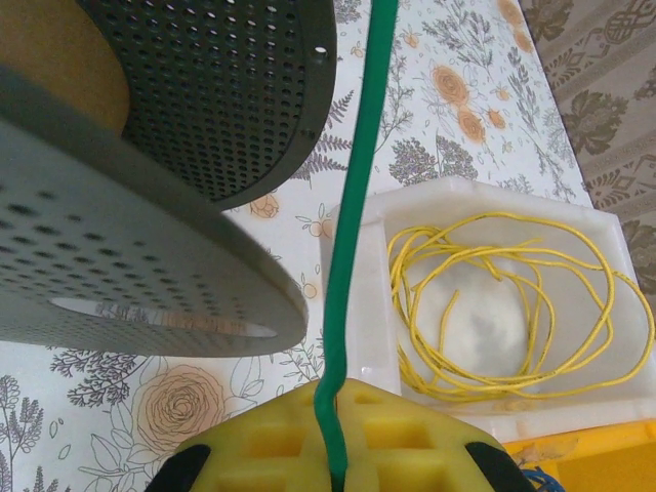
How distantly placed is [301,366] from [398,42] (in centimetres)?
28.1

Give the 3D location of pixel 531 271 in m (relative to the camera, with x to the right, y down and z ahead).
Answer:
(0.143, 0.018, 0.284)

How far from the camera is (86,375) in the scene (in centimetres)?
17.2

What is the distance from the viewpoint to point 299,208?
24.6 centimetres

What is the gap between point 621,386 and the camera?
221 millimetres

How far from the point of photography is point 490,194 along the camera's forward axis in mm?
208

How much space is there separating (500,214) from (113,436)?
214 mm

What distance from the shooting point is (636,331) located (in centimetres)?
22.9

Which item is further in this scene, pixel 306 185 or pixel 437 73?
pixel 437 73

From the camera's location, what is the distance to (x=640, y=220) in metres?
0.362

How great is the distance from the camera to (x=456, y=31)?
1.273 feet

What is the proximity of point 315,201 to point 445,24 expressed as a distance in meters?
0.258

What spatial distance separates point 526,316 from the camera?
297 mm

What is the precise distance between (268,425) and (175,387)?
13.5cm

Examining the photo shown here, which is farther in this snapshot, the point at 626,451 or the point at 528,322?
the point at 528,322

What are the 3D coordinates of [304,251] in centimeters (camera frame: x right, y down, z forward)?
(-1.5, 0.4, 23.8)

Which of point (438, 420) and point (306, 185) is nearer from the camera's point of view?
point (438, 420)

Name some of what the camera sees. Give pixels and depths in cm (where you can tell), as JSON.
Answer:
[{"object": "green cable", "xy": [357, 205]}, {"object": "tray", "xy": [410, 202], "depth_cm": 20.5}]
